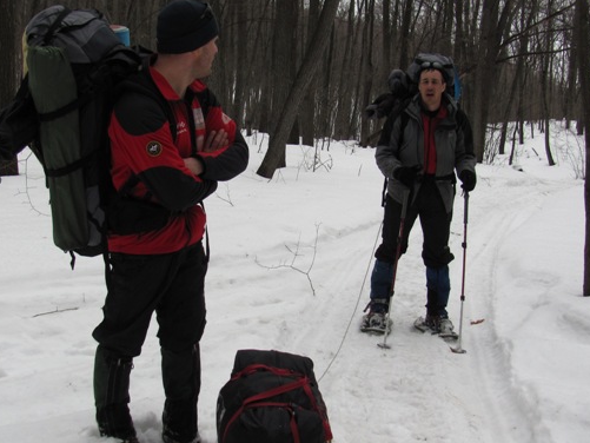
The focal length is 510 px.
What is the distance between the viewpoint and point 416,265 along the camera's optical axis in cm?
629

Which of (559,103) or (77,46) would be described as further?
(559,103)

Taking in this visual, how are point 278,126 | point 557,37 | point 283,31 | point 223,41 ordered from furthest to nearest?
point 557,37
point 223,41
point 283,31
point 278,126

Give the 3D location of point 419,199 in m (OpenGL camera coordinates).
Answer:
(1.08, 0.19, -4.44)

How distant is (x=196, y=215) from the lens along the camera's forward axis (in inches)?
99.3

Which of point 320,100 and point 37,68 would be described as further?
point 320,100

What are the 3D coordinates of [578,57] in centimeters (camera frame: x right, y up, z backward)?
(238, 138, -435)

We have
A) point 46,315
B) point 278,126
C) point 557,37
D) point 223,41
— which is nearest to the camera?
point 46,315

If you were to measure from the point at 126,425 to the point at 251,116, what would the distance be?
1025 inches

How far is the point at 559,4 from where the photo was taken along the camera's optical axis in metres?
23.0

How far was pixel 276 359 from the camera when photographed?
2.86 meters

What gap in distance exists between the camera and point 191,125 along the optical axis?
2.41 m

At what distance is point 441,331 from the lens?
14.6ft

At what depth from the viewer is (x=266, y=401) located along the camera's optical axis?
242 cm

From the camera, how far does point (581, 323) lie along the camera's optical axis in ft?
13.5

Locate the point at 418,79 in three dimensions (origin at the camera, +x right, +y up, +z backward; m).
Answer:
(1.06, 1.21, -4.41)

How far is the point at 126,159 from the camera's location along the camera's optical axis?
213 cm

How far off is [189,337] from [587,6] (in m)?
4.15

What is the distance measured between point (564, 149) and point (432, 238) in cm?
2722

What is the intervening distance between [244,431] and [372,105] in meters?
3.07

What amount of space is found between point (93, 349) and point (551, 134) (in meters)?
36.1

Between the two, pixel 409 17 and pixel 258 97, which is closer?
pixel 409 17

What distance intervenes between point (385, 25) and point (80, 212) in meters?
20.1
